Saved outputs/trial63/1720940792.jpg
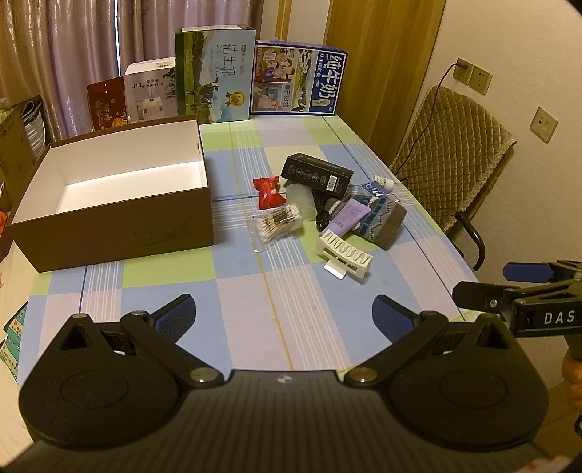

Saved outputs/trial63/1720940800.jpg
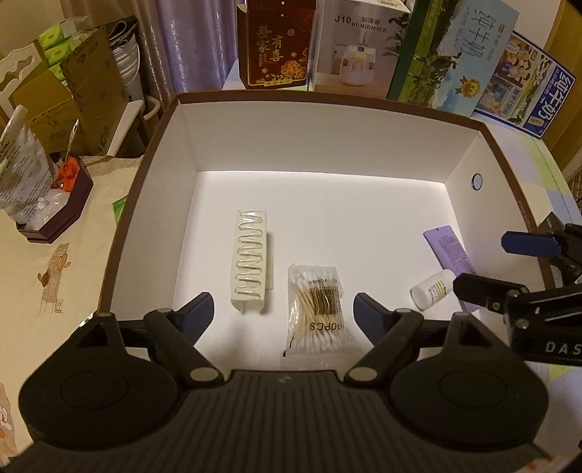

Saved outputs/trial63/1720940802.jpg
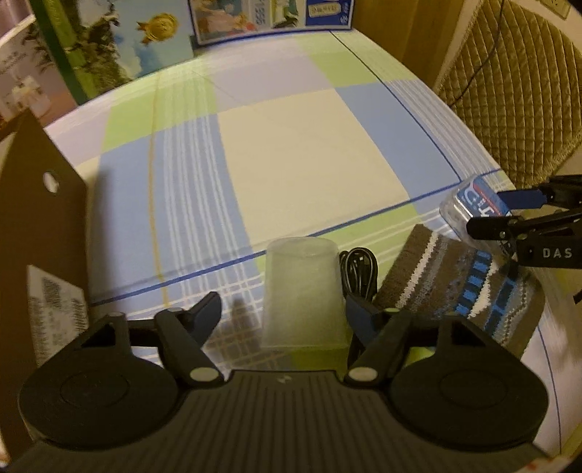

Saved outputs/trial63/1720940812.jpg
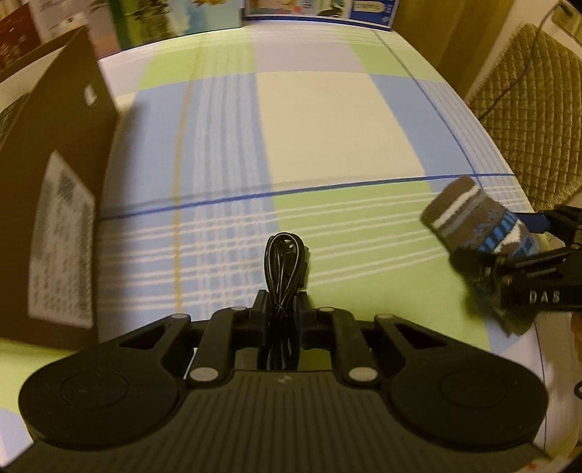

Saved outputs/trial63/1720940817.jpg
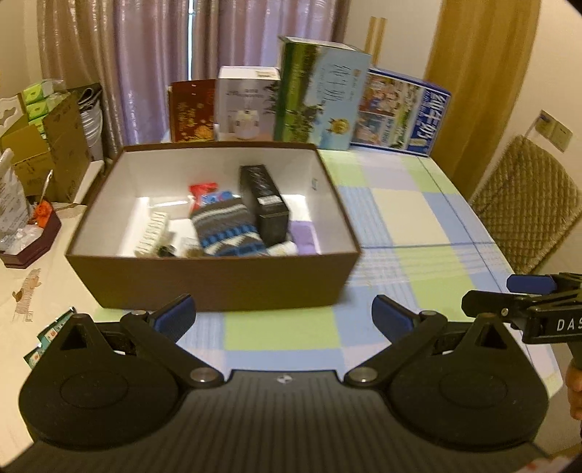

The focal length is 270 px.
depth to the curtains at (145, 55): 1128 millimeters.
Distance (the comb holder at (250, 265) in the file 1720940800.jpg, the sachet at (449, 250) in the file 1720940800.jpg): 223 millimeters.
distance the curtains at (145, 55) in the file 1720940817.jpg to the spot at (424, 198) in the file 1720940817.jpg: 1528 millimeters.
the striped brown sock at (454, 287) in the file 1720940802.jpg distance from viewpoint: 159 millimeters.
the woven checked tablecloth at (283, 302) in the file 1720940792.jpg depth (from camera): 368 millimeters.
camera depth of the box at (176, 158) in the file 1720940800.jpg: 243 millimeters.
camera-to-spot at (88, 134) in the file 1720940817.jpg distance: 1083 millimeters.
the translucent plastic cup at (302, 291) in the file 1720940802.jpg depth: 183 millimeters.
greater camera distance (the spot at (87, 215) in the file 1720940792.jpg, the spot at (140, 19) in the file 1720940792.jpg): The spot at (140, 19) in the file 1720940792.jpg.
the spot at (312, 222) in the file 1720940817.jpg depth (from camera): 474 millimeters.
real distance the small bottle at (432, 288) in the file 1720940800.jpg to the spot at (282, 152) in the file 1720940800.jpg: 218 millimeters.
